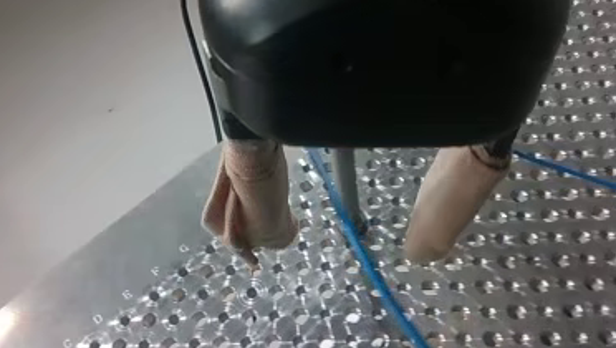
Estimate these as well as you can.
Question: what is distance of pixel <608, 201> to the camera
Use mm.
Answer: 285 mm

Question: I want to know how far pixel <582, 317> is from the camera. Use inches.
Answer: 9.8 in

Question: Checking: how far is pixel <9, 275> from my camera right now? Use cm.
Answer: 31.4 cm

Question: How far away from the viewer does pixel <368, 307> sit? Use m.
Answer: 0.269 m

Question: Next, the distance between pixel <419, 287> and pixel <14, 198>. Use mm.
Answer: 277 mm

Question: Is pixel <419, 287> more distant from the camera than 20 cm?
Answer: yes

